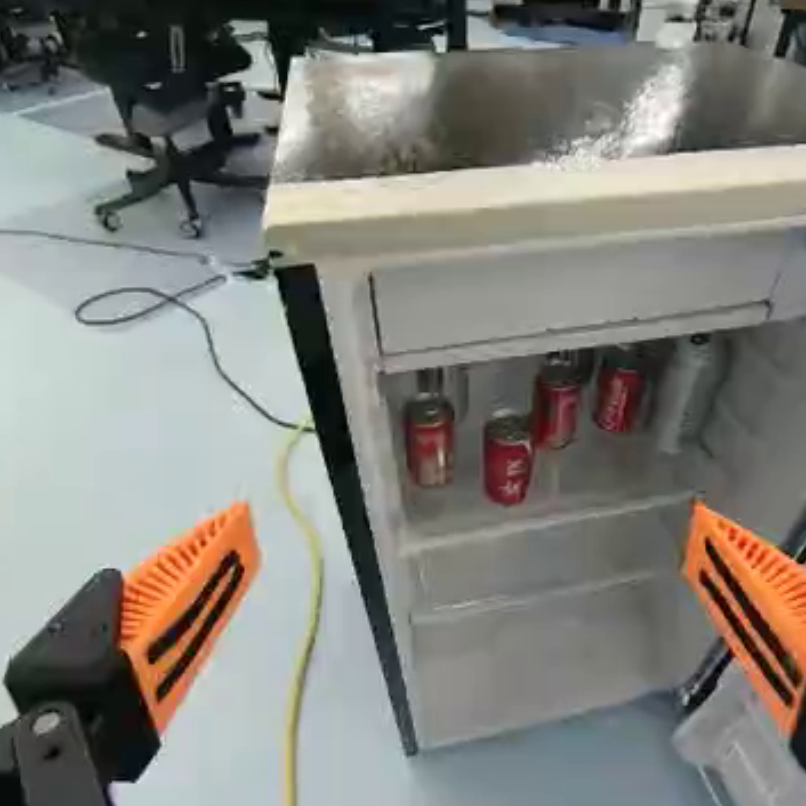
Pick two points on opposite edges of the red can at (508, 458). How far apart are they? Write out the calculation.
True size ≈ 10.7 cm
Endpoints: (508, 409), (508, 503)
Apparent size = 503 - 409 = 94 px
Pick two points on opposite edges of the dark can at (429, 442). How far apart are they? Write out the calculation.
True size ≈ 11.0 cm
Endpoints: (429, 393), (429, 487)
Apparent size = 487 - 393 = 94 px
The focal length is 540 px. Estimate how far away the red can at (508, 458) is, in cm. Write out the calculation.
Distance from the camera = focal length × true size / apparent size = 540 × 10.7 / 94 = 61.5 cm
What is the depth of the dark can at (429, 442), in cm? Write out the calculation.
Distance from the camera = focal length × true size / apparent size = 540 × 11.0 / 94 = 63.2 cm
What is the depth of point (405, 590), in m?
0.53
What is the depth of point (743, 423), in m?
0.61
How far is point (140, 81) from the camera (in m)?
1.65
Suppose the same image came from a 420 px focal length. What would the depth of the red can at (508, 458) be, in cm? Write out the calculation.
Distance from the camera = focal length × true size / apparent size = 420 × 10.7 / 94 = 47.8 cm
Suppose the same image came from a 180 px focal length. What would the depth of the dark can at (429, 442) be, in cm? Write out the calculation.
Distance from the camera = focal length × true size / apparent size = 180 × 11.0 / 94 = 21.1 cm
